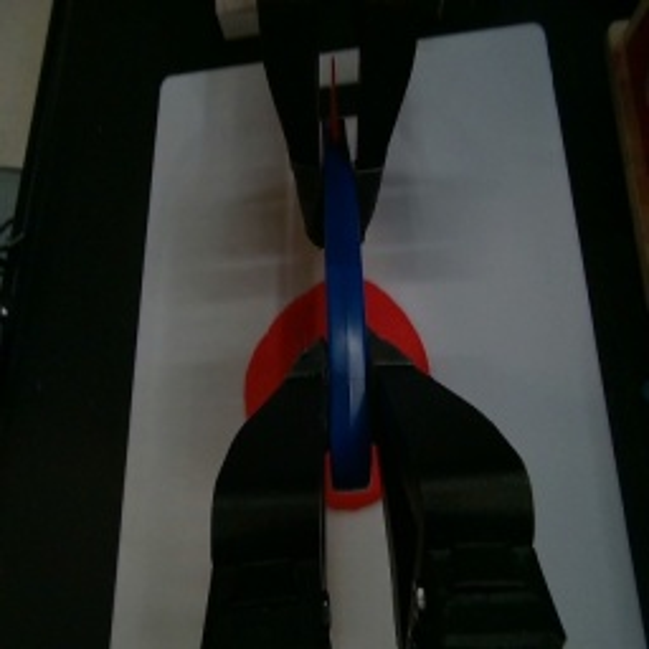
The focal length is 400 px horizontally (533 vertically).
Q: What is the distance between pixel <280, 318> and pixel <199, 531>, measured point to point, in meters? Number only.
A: 0.088
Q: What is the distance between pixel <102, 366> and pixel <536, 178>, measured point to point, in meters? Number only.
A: 0.250
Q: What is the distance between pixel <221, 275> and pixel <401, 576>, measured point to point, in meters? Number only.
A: 0.157
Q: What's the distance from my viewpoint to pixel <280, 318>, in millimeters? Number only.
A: 209
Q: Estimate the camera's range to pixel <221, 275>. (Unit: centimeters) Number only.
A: 22.1
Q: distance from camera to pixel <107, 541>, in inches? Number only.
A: 7.7
